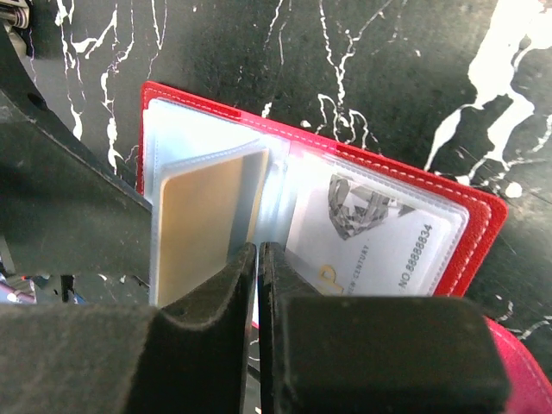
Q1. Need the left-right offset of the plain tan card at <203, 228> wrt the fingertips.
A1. Left: 0.7 in

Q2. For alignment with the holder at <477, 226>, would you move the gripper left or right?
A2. Right

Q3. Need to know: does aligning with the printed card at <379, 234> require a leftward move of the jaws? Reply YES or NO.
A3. NO

